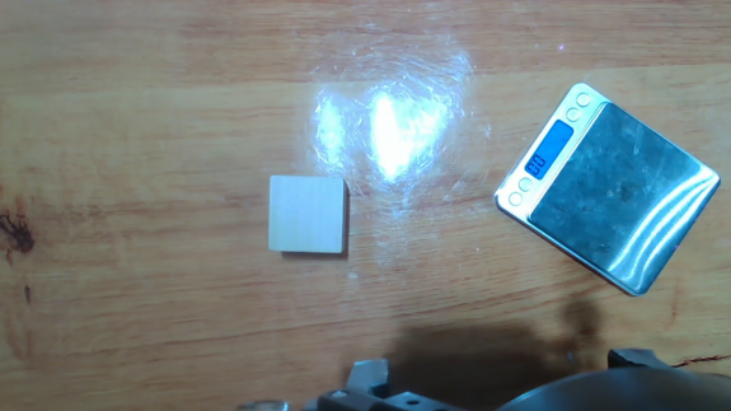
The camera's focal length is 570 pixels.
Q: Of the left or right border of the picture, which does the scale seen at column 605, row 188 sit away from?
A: left
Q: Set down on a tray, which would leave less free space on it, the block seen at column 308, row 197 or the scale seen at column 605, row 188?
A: the scale
